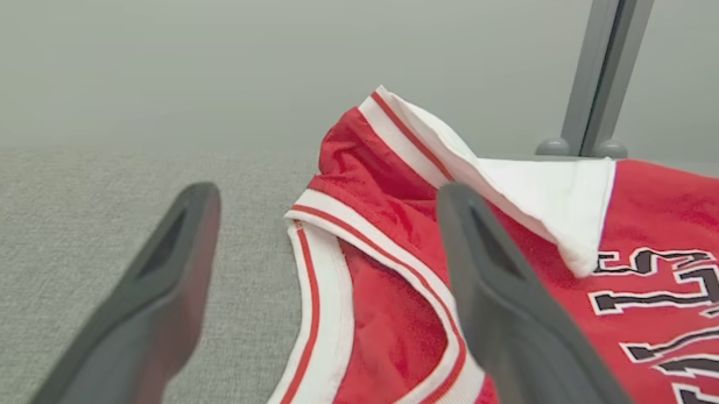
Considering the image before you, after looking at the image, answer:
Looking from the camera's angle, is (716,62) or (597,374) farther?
(716,62)

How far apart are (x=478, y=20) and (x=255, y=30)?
0.811 feet

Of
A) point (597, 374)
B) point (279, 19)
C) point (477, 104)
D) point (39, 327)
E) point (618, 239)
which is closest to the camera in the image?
point (597, 374)

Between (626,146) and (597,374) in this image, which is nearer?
(597,374)

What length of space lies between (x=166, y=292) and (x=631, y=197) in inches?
11.08

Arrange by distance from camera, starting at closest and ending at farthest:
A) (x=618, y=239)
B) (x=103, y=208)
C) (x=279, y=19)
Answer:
(x=618, y=239) < (x=103, y=208) < (x=279, y=19)

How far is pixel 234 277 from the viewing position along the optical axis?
27.2 cm

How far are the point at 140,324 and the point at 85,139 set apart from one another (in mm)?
707

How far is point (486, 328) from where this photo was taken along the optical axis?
0.081m

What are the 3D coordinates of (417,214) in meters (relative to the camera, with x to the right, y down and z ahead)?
(0.029, 0.006, 0.282)

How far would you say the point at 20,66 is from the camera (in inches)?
25.69

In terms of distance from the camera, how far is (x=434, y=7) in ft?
1.991

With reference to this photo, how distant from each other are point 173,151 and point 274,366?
0.730ft

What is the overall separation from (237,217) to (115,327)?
0.247m

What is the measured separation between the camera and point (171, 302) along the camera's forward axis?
80 millimetres

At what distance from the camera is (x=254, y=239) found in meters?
0.300

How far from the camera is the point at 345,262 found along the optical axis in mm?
278

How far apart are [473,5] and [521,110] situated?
0.141 metres

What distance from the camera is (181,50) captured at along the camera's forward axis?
63.8cm

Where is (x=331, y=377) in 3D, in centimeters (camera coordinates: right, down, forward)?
(-1.0, 6.6, 21.8)

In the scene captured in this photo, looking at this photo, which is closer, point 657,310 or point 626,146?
point 657,310

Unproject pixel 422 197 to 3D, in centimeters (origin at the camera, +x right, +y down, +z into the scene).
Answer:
(3.3, -0.2, 29.0)

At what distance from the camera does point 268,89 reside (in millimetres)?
662
